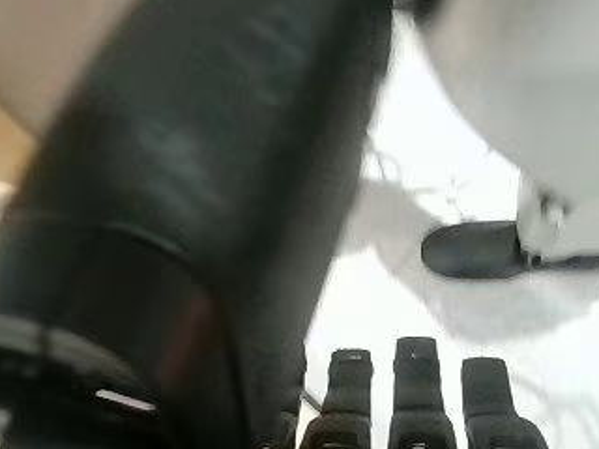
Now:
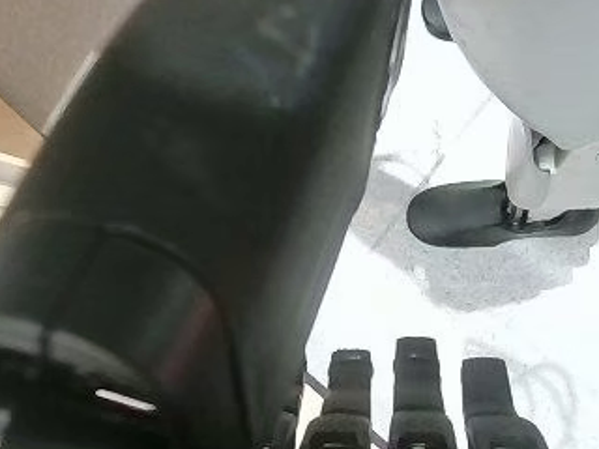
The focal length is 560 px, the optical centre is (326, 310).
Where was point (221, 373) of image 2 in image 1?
on the gripper
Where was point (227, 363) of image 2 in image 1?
on the gripper
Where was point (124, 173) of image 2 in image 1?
on the gripper
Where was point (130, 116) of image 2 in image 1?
on the gripper
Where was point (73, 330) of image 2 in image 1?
on the gripper
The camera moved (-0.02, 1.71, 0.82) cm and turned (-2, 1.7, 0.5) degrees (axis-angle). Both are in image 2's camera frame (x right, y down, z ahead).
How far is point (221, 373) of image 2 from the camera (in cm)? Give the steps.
In image 1: it moves with the camera, so can't triangulate
Depth ≈ 5.6 cm
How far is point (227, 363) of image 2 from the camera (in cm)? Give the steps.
In image 1: it moves with the camera, so can't triangulate
Depth ≈ 5.7 cm
